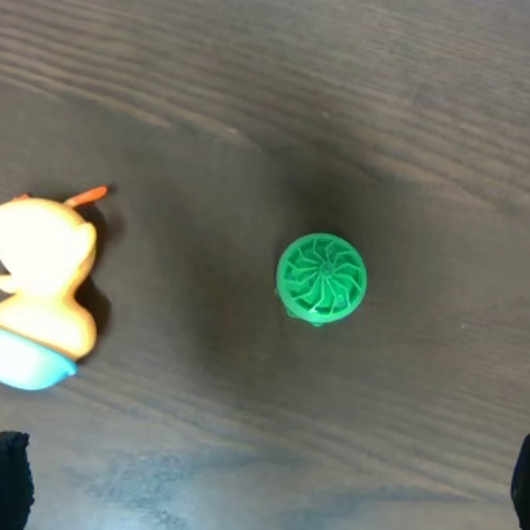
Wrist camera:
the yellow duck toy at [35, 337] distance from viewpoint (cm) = 25.1
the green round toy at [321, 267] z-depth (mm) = 286
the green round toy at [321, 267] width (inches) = 2.0
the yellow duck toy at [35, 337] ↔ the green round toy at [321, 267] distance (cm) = 15.5
